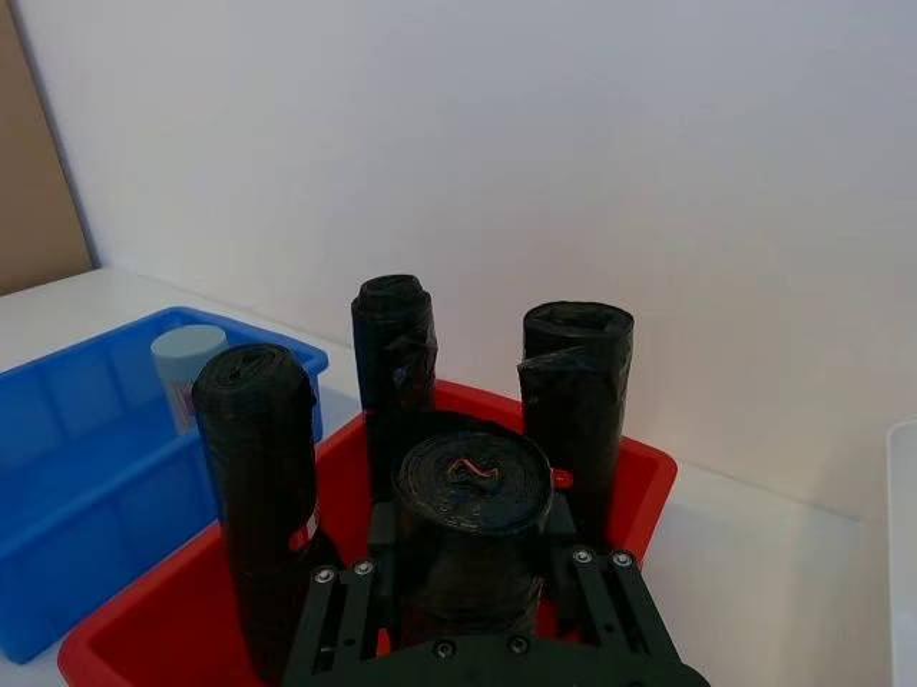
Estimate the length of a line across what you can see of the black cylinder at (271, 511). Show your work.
True size ≈ 3.7 cm
Opposite edges: (221, 522), (317, 502)
Size in the image = √((317 - 221)² + (522 - 502)²) = 98 px
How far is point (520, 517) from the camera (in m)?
0.14
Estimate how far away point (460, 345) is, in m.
0.48
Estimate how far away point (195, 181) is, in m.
0.59
